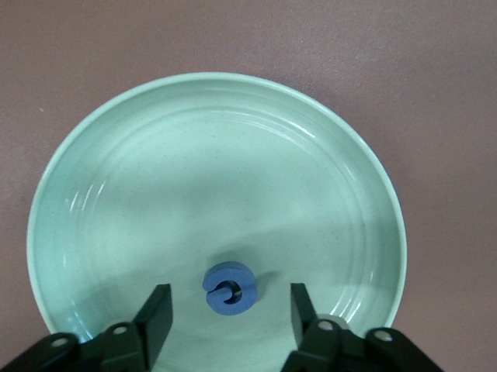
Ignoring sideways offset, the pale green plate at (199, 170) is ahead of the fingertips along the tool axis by 14 mm.
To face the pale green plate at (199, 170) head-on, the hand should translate 18 mm left and 68 mm up.
